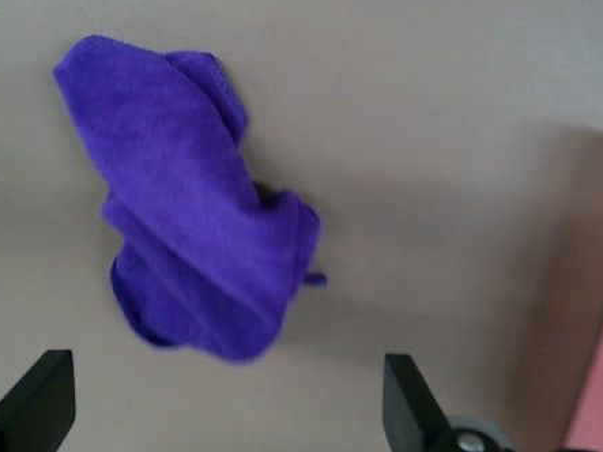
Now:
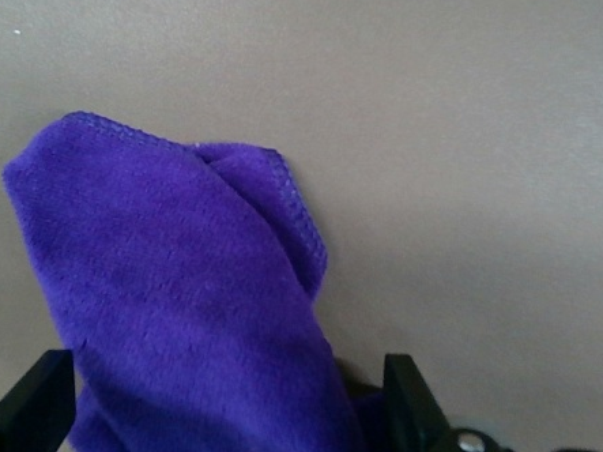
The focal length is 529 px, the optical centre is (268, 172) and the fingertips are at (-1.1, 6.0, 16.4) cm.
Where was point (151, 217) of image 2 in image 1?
[139, 92]
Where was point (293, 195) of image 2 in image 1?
[221, 79]
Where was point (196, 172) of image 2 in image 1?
[163, 66]
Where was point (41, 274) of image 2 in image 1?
[79, 128]
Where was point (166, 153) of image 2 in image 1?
[145, 56]
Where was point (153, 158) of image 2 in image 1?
[138, 59]
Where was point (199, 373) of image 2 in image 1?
[168, 166]
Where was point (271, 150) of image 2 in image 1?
[208, 53]
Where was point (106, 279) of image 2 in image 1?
[116, 127]
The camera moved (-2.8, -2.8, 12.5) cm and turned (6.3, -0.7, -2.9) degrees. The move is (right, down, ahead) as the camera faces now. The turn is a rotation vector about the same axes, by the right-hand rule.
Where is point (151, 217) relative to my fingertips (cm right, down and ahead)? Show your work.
Same point in image 1: (139, 92)
Lens distortion: small
With the camera's turn undone = (139, 92) rotated by (-6.3, 0.7, 2.9) degrees = (150, 145)
Shift in y = 145 − 217 = -72 px
Pixels from centre = 145 − 172 = -27 px
Depth = (focal length × move down − pixels from centre × move ahead) / shift = (529 × (-2.8) − (-27) × 12.5) / (-72) = (-1481.2 − (-337.5)) / (-72) = -1143.7 / (-72) = 15.9 cm
Right of the camera = (x − centre x) × depth / focal length = (151 − 268) × 15.9 / 529 = -3.5 cm
Down from the camera = (y − centre y) × depth / focal length = (217 − 172) × 15.9 / 529 = 1.4 cm
From the fingertips = (right, down, depth) − fingertips = (-3.5, 1.4, 15.9) − (-1.1, 6.0, 16.4) = (-2.4, -4.6, -0.5) cm
If I closed now, would that point be between the fingertips? no
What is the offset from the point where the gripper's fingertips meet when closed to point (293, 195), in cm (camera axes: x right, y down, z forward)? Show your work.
Same point in image 1: (221, 79)
Lens distortion: small
With the camera's turn undone = (221, 79) rotated by (-6.3, 0.7, 2.9) degrees = (231, 136)
Shift in x = 231 − 293 = -62 px
Pixels from centre = 231 − 268 = -37 px
Depth = (focal length × move right − pixels from centre × move ahead) / shift = (529 × (-2.8) − (-37) × 12.5) / (-62) = (-1481.2 − (-462.5)) / (-62) = -1018.7 / (-62) = 16.4 cm
Right of the camera = (x − centre x) × depth / focal length = (293 − 268) × 16.4 / 529 = 0.8 cm
Down from the camera = (y − centre y) × depth / focal length = (195 − 172) × 16.4 / 529 = 0.7 cm
From the fingertips = (right, down, depth) − fingertips = (0.8, 0.7, 16.4) − (-1.1, 6.0, 16.4) = (1.9, -5.3, 0.0) cm
If I closed now, would that point be between the fingertips? no
